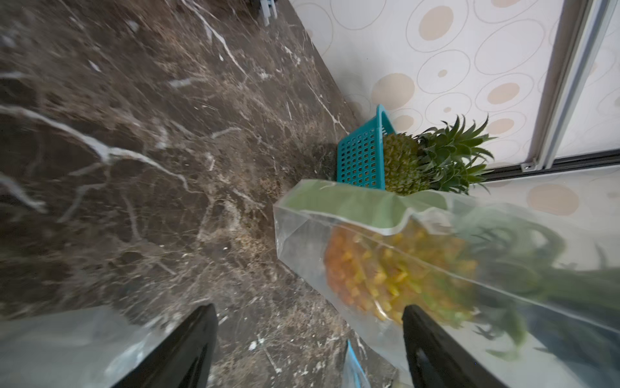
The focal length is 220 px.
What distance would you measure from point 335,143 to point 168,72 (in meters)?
0.326

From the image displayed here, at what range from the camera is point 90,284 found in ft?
0.457

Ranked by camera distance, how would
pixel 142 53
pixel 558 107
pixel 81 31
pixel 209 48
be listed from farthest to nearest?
pixel 558 107
pixel 209 48
pixel 142 53
pixel 81 31

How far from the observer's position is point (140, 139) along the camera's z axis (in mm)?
172

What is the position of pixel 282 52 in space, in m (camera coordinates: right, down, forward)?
(-0.039, -0.210, 0.345)

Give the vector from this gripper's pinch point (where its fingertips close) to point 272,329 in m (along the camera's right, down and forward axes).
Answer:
(-0.041, 0.102, 0.164)

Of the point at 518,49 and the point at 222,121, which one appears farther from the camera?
the point at 518,49

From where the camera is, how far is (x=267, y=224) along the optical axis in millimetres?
272

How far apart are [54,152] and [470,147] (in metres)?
0.476

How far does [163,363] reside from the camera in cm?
6.4

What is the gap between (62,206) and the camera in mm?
133

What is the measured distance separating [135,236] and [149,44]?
0.498 feet

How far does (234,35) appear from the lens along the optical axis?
26.5cm

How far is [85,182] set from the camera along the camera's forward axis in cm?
14.3

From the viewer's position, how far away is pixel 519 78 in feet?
1.571

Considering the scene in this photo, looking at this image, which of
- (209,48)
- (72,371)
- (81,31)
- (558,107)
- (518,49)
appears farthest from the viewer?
(558,107)

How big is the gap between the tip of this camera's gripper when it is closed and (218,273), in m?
0.147

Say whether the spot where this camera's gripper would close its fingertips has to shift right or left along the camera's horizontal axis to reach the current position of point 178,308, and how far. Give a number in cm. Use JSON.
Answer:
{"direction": "left", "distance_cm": 10.6}

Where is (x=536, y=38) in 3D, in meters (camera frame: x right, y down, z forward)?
(0.438, -0.277, 0.414)

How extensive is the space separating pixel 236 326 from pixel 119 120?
20.0 centimetres

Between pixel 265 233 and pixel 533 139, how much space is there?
79.1 cm

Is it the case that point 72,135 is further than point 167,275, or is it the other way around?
point 167,275

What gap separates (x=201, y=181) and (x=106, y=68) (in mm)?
101

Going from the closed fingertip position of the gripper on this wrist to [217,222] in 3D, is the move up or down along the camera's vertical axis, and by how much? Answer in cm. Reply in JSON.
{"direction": "up", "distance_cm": 2.4}

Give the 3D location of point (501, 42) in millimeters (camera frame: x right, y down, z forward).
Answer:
(385, -281, 427)

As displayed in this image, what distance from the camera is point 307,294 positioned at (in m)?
0.323

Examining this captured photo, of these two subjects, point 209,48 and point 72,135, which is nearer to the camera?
point 72,135
